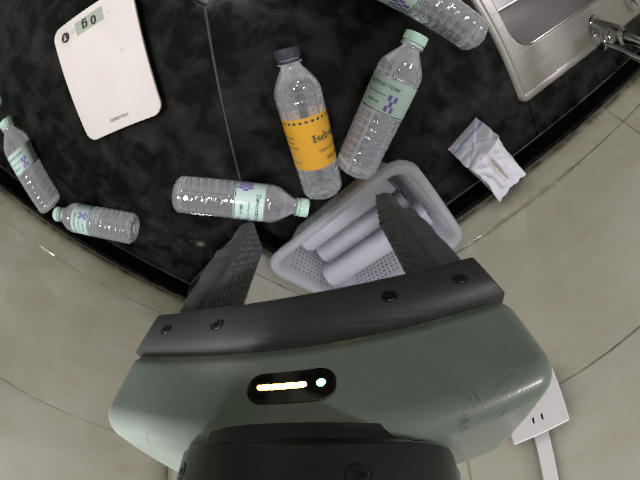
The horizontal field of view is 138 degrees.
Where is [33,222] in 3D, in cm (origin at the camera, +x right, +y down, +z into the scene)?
(-66.5, -4.1, 35.3)

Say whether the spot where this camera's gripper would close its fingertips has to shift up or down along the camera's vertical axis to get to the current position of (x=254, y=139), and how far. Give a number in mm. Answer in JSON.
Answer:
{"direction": "up", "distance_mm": 147}

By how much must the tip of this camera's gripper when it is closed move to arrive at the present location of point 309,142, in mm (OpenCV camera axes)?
(-12, -119, 154)

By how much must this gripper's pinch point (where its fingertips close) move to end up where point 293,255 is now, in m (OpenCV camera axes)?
(-0.049, 0.041, 0.321)

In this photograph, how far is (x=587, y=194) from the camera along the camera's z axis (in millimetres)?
291

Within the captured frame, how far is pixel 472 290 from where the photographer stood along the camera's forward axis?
6.0cm

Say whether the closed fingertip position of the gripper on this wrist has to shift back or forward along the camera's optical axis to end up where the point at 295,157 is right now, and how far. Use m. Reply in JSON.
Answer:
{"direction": "forward", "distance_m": 0.182}

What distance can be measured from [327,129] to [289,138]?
0.054m

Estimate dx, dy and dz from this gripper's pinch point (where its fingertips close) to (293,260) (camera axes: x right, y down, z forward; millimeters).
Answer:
(-52, 54, 355)

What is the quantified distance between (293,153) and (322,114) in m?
0.072

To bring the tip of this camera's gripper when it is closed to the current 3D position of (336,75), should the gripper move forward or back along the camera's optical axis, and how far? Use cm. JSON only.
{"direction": "forward", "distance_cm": 14.3}

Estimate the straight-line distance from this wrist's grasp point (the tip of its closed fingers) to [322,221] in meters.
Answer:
0.211

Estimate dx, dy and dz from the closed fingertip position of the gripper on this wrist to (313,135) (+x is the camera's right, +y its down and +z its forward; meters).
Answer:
(-0.006, -0.127, 0.147)

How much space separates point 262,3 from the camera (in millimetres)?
243

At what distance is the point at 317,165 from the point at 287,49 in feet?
0.545

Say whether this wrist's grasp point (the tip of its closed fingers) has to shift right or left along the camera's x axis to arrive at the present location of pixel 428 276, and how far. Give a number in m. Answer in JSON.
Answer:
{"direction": "right", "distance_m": 0.033}

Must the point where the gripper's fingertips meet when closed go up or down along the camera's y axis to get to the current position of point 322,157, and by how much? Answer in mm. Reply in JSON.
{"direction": "up", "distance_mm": 104}

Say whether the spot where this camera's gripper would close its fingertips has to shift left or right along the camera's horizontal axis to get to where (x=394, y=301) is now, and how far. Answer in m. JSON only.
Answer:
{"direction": "right", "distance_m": 0.022}

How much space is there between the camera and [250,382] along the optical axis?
5.0 cm

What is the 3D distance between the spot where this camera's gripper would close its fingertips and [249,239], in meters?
0.048
